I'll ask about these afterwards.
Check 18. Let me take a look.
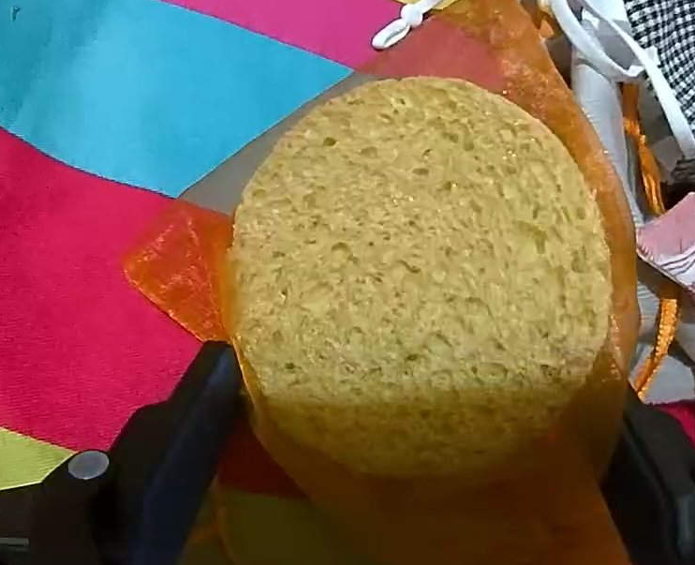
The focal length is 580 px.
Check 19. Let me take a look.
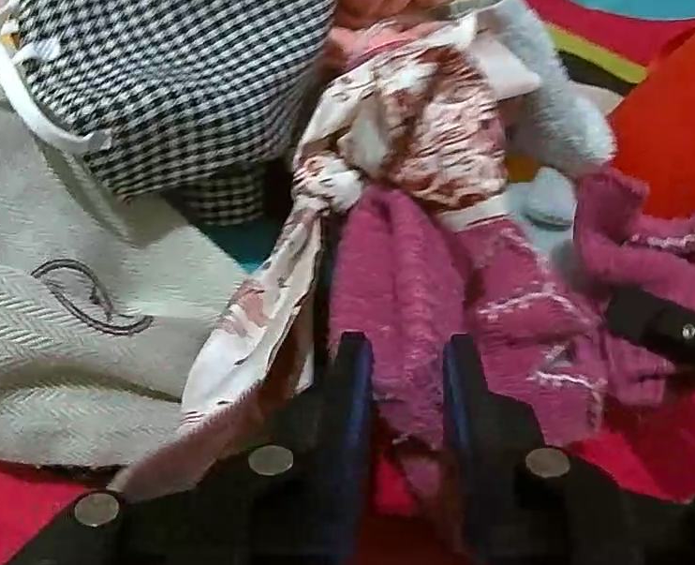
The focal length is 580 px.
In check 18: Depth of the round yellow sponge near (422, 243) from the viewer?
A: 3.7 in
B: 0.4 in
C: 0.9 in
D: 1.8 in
A
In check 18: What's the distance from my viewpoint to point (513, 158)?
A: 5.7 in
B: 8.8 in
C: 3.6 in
C
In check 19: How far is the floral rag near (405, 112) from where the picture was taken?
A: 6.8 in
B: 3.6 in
A
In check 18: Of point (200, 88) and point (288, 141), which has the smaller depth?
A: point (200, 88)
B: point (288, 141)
B
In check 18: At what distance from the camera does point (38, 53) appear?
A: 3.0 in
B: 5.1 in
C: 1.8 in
B
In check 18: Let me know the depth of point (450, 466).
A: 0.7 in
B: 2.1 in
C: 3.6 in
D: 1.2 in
C
